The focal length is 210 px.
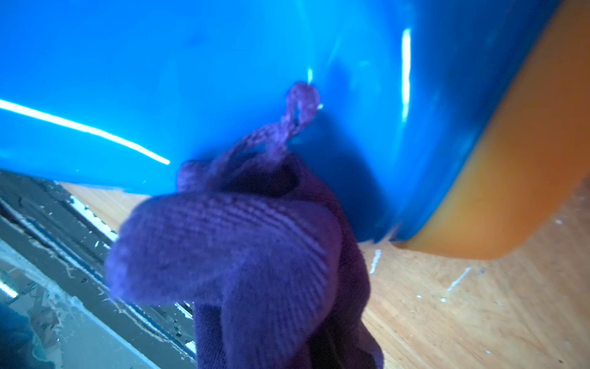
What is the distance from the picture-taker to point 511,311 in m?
0.162

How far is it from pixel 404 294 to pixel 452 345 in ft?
0.173

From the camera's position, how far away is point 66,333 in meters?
0.299

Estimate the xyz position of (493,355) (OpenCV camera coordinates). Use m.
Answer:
(0.164, 0.130, 0.167)

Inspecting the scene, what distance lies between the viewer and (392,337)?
7.30 inches

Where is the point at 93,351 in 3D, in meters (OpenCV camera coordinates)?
(-0.275, 0.219, 0.288)

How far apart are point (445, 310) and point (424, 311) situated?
0.016 metres

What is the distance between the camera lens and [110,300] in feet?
0.881

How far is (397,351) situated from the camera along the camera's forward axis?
18.5 centimetres

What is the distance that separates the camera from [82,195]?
20.7 centimetres

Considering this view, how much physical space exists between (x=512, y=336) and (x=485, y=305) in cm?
2.8

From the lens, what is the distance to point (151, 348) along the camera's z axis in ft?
0.845

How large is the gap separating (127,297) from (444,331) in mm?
228

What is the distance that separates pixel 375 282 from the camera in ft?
0.610

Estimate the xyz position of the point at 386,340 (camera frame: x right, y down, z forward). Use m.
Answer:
(0.087, 0.133, 0.187)

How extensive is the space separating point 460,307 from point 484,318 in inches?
0.70

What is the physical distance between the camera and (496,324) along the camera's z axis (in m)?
0.165
